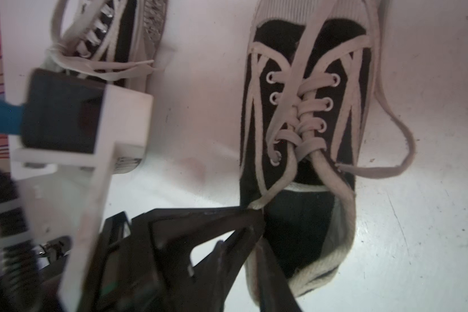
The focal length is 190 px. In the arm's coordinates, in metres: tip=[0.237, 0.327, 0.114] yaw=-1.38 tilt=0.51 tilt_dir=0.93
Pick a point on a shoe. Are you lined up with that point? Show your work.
Shoe: pixel (312, 86)
Spot straight below the gripper: (268, 208)
Error right in the image ~ 0.027 m
Error up in the image ~ 0.081 m
Image right, in the arm's axes = (cos(yaw), sin(yaw)) = (cos(-1.38), sin(-1.38)) = (0.190, -0.982)
Image up, in the arm's axes = (-sin(yaw), cos(yaw)) = (0.982, 0.190)
Move = error right * image right + error up * image up = 0.027 * (0.190, -0.982) + 0.081 * (0.982, 0.190) = (0.085, -0.011) m
Target = tip + move = (0.237, 0.327) + (0.085, -0.011) = (0.322, 0.316) m
Distance to move = sqrt(0.085**2 + (-0.011)**2) = 0.086 m
Lined up (within 0.02 m)? 0.086 >= 0.02, so no
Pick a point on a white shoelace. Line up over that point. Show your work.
White shoelace: pixel (68, 43)
Spot straight below the gripper: (268, 208)
Error right in the image ~ -0.185 m
Error up in the image ~ 0.125 m
Image right, in the arm's axes = (cos(yaw), sin(yaw)) = (cos(-1.38), sin(-1.38)) = (0.190, -0.982)
Image up, in the arm's axes = (-sin(yaw), cos(yaw)) = (0.982, 0.190)
Move = error right * image right + error up * image up = -0.185 * (0.190, -0.982) + 0.125 * (0.982, 0.190) = (0.088, 0.205) m
Target = tip + move = (0.237, 0.327) + (0.088, 0.205) = (0.325, 0.532) m
Distance to move = sqrt(0.088**2 + 0.205**2) = 0.223 m
Lined up already (within 0.02 m)? 0.223 >= 0.02, so no
